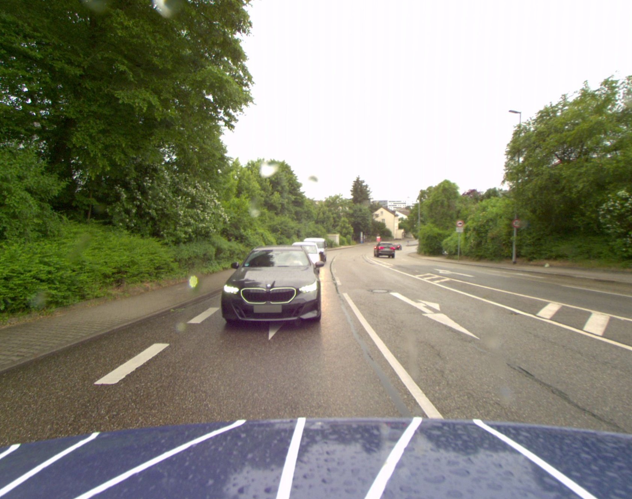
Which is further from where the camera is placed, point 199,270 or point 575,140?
point 575,140

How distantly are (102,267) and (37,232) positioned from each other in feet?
5.20

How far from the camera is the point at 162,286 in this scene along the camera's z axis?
1087 cm

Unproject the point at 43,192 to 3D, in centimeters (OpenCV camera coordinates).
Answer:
(-603, -127, 730)

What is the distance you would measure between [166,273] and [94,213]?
466 cm

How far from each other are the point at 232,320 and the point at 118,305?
4.29 meters

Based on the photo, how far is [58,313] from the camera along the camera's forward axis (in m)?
6.96

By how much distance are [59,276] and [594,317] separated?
1133 cm

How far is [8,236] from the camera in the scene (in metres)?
6.40

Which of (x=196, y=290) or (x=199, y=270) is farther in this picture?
(x=199, y=270)

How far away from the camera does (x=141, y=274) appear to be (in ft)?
31.0

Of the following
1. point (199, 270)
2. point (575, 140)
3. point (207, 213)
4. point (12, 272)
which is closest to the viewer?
point (12, 272)

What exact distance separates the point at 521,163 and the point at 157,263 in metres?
20.9

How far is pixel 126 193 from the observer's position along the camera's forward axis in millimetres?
12231

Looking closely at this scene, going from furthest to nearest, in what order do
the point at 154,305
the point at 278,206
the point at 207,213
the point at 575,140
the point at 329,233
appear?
the point at 329,233 → the point at 278,206 → the point at 575,140 → the point at 207,213 → the point at 154,305

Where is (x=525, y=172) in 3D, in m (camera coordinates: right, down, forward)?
(12.24, -4.55, 20.70)

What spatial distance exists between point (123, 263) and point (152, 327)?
115 inches

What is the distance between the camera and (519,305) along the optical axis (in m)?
9.00

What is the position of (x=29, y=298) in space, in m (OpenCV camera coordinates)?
(-5.43, 0.92, 6.25)

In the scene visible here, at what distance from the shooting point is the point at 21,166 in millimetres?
6584

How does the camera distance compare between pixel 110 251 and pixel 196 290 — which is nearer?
pixel 110 251

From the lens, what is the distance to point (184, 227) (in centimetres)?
1336

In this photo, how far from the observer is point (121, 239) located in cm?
991
